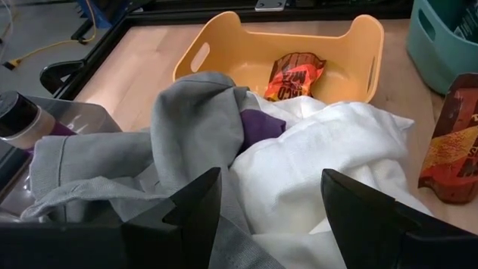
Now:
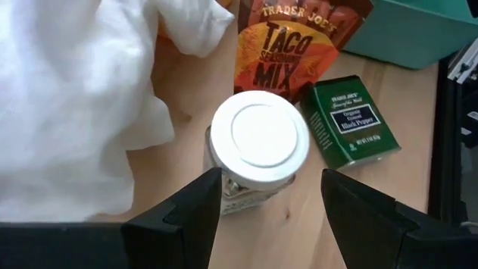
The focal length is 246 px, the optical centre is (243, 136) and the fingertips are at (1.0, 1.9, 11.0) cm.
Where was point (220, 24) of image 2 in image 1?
[403, 132]
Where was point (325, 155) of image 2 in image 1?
out of view
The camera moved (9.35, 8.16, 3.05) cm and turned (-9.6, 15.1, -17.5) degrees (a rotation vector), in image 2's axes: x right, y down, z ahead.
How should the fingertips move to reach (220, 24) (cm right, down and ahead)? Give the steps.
Same point in image 1: (403, 132)
Lens distortion: small
Corrected for the turn = (403, 132) rotated by (9.6, -15.1, 17.5) degrees = (324, 128)
Shift in x = 324 − 220 = 104 px
Pixels from centre = 324 − 243 = 81 px
Depth = (focal length × move right − pixels from centre × move ahead) / shift = (246 × 9.35 − 81 × 3.05) / 104 = (2300.1 − 247.05) / 104 = 2053.05 / 104 = 19.7 cm
Right of the camera = (x − centre x) × depth / focal length = (220 − 243) × 19.7 / 246 = -1.8 cm
Down from the camera = (y − centre y) × depth / focal length = (24 − 136) × 19.7 / 246 = -9.0 cm
Offset = (right, down, depth) − fingertips = (-1.8, -9.0, 19.7) − (1.0, 1.9, 11.0) = (-2.8, -10.9, 8.7) cm
Would the fingertips close on that exact spot? no
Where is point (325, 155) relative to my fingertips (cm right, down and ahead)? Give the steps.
Same point in image 1: out of view, so can't triangulate
Depth ≈ 22.5 cm
Right of the camera = (x − centre x) × depth / focal length = (325 − 243) × 22.5 / 246 = 7.5 cm
Down from the camera = (y − centre y) × depth / focal length = (155 − 136) × 22.5 / 246 = 1.7 cm
Offset = (right, down, depth) − fingertips = (7.5, 1.7, 22.5) − (1.0, 1.9, 11.0) = (6.5, -0.2, 11.5) cm
Would the fingertips close on that exact spot? no
